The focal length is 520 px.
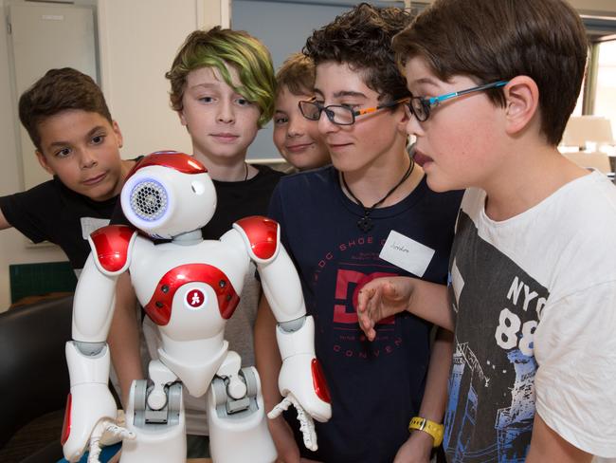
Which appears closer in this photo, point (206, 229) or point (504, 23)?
point (504, 23)

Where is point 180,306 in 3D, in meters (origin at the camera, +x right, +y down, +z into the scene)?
(-0.20, 0.12, 0.81)

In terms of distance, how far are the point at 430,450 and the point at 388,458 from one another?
9 centimetres

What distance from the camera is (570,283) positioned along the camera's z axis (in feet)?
2.20

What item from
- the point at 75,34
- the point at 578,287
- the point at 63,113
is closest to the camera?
the point at 578,287

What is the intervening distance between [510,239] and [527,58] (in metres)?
0.27

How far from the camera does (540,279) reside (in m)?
0.74

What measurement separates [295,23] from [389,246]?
10.0 ft

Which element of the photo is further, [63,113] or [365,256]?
[63,113]

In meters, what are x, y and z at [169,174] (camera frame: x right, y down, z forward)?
(-0.22, -0.09, 0.80)

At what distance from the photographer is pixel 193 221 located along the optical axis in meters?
0.83

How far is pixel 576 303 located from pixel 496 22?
1.34 ft

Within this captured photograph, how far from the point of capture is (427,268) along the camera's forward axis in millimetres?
1084

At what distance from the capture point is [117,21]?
9.77ft

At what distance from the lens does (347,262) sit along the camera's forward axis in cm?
106

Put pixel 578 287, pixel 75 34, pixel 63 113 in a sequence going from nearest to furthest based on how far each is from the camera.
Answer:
pixel 578 287 → pixel 63 113 → pixel 75 34

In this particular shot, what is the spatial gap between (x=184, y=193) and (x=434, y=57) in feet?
1.43

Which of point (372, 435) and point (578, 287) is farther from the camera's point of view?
point (372, 435)

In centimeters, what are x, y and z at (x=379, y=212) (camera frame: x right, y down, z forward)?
(15, -4, 107)

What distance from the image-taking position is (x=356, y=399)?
3.53 ft

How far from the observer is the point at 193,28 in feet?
10.3

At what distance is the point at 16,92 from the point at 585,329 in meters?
3.29

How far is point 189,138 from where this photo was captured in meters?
3.23
